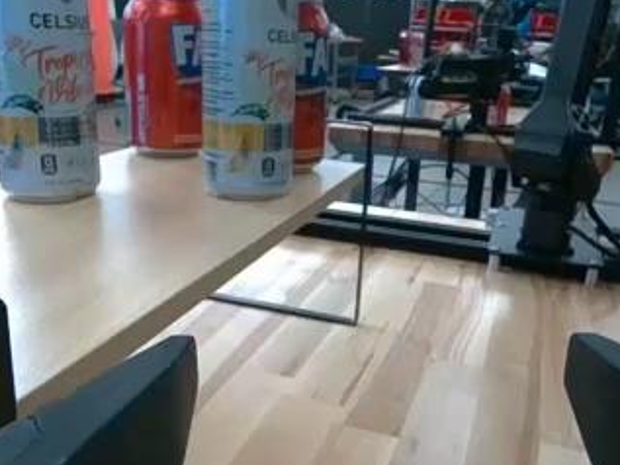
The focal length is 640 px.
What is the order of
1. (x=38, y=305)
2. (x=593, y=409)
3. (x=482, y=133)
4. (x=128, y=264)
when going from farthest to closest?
(x=482, y=133) > (x=128, y=264) > (x=38, y=305) > (x=593, y=409)

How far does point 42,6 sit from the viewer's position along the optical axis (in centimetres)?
33.9

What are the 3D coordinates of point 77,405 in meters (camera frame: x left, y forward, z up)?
(0.028, 0.077, -0.021)

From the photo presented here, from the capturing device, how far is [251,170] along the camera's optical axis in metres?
0.389

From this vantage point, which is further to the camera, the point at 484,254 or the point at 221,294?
the point at 484,254

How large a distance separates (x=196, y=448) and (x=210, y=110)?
0.209 meters

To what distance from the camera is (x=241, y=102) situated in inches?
14.81

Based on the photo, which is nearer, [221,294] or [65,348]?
[65,348]

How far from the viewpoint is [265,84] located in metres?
0.377

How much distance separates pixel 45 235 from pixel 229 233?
90mm

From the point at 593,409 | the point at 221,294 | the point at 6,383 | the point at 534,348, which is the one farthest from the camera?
the point at 221,294

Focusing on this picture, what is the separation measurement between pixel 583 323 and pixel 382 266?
0.228 meters

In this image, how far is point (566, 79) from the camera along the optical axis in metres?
0.664

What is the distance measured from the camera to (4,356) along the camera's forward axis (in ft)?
0.536

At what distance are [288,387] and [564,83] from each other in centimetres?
44.2

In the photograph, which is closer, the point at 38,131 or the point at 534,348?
the point at 38,131

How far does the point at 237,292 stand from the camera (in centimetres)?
63.5

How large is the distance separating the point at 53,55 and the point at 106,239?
0.365ft

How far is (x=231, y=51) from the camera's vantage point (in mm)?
369

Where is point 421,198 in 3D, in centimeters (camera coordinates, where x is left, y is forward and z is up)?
(-46.8, 264.4, 14.2)

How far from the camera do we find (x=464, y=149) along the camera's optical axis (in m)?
1.783

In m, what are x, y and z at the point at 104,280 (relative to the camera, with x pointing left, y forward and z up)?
(0.086, 0.267, -0.020)
